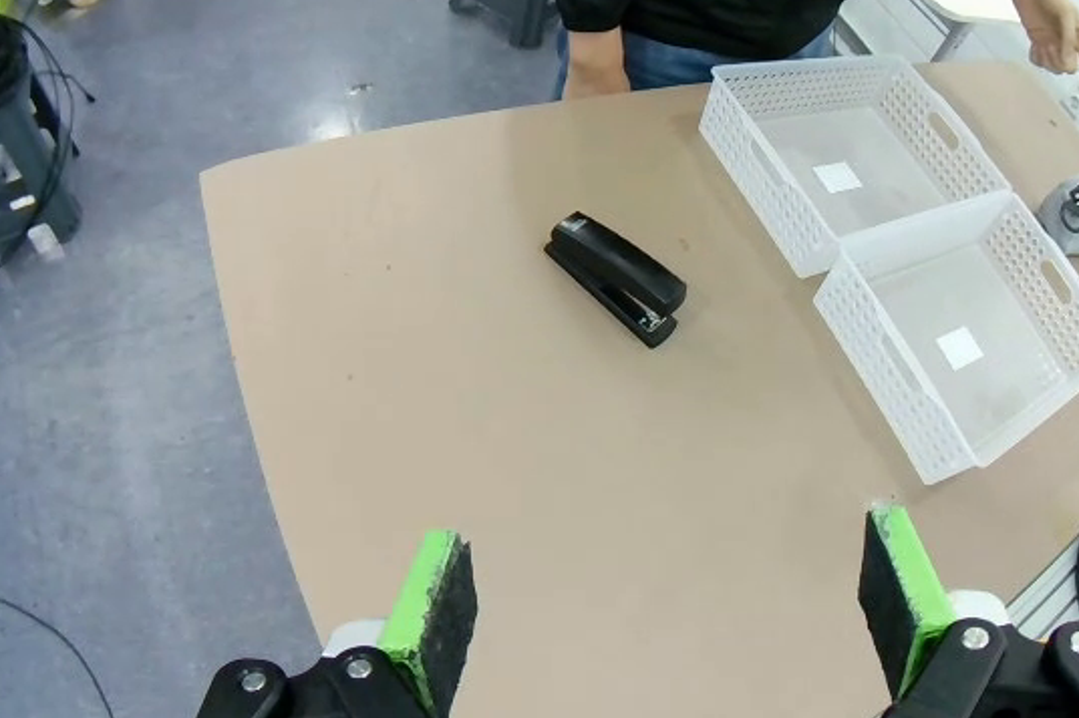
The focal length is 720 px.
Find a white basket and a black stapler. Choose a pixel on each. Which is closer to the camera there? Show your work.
White basket: at (840, 145), depth ≈ 75.5 cm
Black stapler: at (629, 282), depth ≈ 53.5 cm
Depths: 53.5 < 75.5
Answer: black stapler
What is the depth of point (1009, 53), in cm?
188.4
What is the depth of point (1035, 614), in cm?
67.5
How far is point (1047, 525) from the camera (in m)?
0.582
